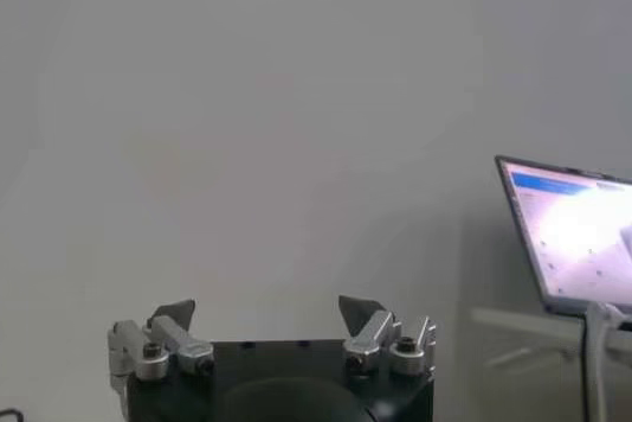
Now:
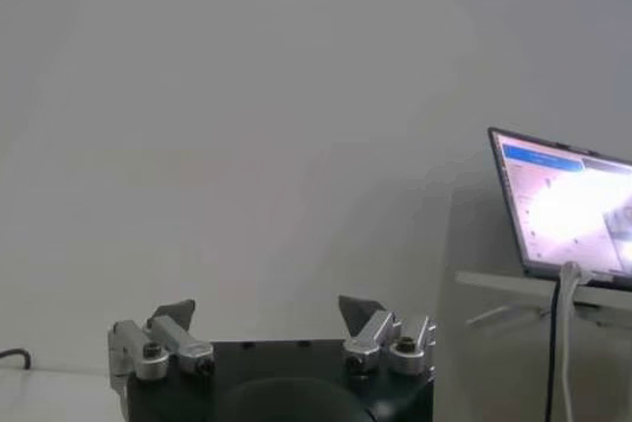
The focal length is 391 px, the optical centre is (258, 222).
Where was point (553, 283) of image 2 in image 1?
[578, 321]
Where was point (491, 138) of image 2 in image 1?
[499, 166]
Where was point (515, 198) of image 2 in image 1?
[529, 229]
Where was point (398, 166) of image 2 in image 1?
[403, 199]
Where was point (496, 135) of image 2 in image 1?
[504, 164]
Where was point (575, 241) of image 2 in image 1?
[598, 272]
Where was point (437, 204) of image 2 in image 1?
[446, 237]
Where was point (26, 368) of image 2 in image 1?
out of view
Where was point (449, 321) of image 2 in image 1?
[466, 363]
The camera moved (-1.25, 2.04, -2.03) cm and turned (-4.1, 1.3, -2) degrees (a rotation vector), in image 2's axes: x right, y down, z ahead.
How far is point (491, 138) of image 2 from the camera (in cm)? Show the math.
Match in image 1: (499, 166)
Lens distortion: small
Without the rotation = (499, 166) rotated by (4.1, -1.3, 2) degrees = (492, 146)
Disparity in y = 146 - 138 = 8 px, too small to triangulate
Estimated depth ≈ 63.8 cm
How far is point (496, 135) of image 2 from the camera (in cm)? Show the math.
Match in image 1: (504, 164)
Lens distortion: small
Without the rotation = (504, 164) rotated by (4.1, -1.3, 2) degrees = (497, 145)
Disparity in y = 145 - 135 = 10 px
Pixels from centre = 145 - 222 = -77 px
Depth = (focal length × move down - pixels from centre × move ahead) / disparity = (391 × 2.04 - (-77) × (-2.03)) / 10 = (797.64 - 156.31) / 10 = 641.33 / 10 = 64.1 cm
